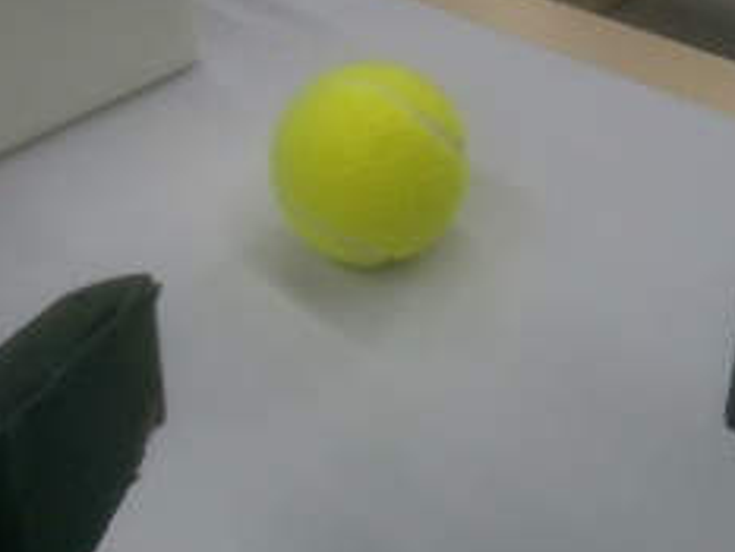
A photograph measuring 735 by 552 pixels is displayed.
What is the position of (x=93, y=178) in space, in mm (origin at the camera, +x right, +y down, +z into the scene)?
(-113, -40, 283)

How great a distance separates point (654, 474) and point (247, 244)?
0.510 ft

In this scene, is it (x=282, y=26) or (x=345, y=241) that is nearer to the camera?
(x=345, y=241)

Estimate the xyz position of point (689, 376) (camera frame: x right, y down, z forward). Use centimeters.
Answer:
(10.1, 3.2, 21.3)

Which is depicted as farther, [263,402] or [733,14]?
[733,14]

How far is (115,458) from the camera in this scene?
7.9 centimetres

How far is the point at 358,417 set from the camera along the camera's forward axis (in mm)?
204

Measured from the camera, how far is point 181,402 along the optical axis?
0.685 ft

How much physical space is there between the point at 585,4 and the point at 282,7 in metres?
1.562

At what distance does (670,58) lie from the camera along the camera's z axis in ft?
1.263

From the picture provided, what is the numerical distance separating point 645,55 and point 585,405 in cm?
26.6

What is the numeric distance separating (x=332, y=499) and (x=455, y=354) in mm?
61

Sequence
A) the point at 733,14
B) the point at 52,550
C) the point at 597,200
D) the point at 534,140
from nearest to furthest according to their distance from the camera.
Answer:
the point at 52,550, the point at 597,200, the point at 534,140, the point at 733,14

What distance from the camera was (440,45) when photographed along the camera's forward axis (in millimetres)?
359

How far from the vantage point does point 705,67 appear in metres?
0.375

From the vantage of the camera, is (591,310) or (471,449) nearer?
(471,449)

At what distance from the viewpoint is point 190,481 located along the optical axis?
0.191 m

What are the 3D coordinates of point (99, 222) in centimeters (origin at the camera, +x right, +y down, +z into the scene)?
(-10.3, -2.1, 26.5)

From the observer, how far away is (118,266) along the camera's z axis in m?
0.248

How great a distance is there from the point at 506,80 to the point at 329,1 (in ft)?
0.422

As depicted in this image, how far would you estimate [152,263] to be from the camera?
24.9 centimetres

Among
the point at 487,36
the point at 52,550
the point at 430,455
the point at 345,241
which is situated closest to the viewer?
the point at 52,550

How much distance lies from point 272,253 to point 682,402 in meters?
0.146
